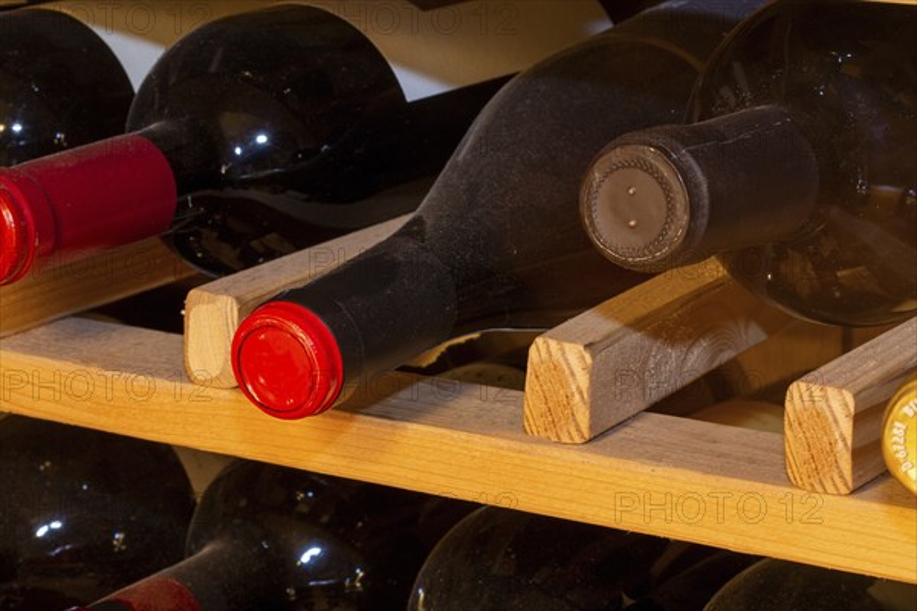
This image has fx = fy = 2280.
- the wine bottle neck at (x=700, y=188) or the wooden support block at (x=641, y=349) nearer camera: the wine bottle neck
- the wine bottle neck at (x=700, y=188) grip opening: 3.0 centimetres
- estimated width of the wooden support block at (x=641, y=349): 3.0 centimetres
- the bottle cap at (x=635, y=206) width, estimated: 3.0 centimetres
